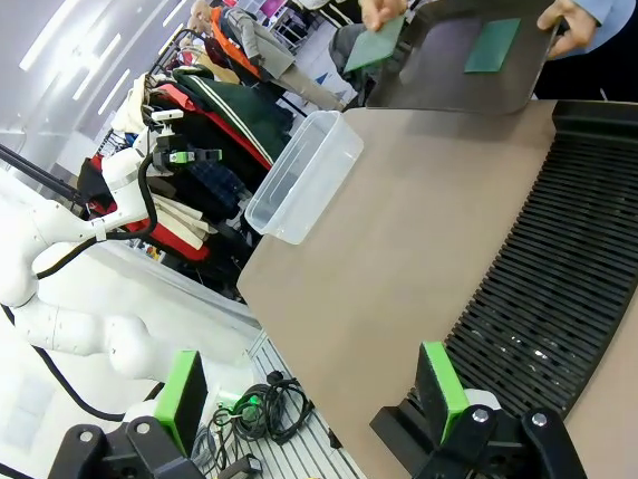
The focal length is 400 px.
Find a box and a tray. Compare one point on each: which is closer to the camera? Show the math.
Box: at (305, 175), depth: about 85.1 cm
Tray: at (436, 66), depth: about 66.3 cm
Comparison: 66.3 < 85.1
Closer: tray
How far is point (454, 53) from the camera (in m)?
0.63
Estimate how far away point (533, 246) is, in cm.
41.6
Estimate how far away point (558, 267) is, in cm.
37.4
